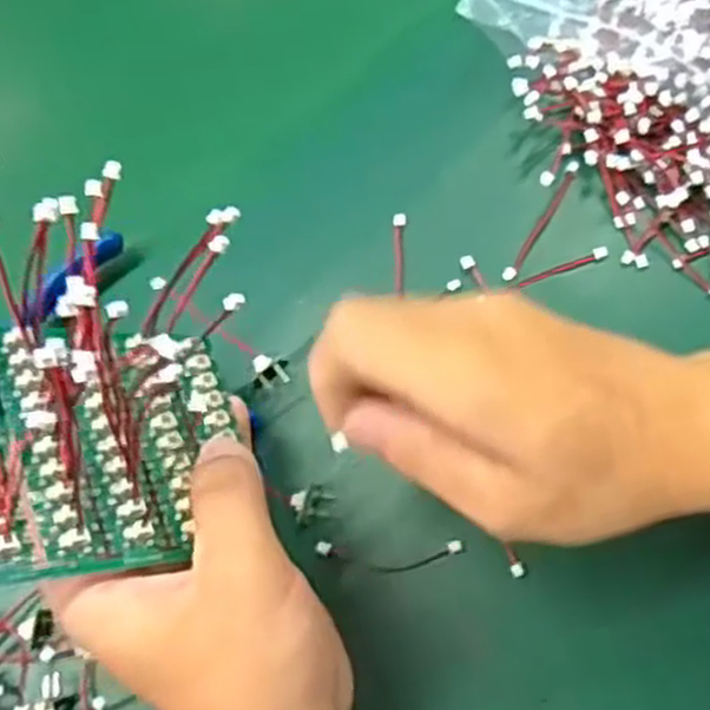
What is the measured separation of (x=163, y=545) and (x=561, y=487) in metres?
0.124

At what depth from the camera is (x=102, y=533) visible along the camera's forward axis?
278 mm

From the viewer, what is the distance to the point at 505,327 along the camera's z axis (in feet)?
0.806

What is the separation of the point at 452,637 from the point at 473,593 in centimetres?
1.9

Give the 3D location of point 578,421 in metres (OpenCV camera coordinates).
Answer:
(0.062, 0.019, 0.240)

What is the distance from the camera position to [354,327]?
25.4 centimetres

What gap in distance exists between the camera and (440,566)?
341 millimetres

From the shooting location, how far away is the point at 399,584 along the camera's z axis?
0.339 meters

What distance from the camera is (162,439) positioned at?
306mm

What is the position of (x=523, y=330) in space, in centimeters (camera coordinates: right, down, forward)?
(4.7, -0.6, 24.6)

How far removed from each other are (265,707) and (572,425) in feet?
0.395

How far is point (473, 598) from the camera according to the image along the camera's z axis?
33.8cm

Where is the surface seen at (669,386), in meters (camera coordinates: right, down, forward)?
(0.093, 0.009, 0.251)

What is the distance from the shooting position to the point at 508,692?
12.90 inches

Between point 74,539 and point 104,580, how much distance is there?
0.017 meters

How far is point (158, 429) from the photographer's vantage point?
0.308 metres
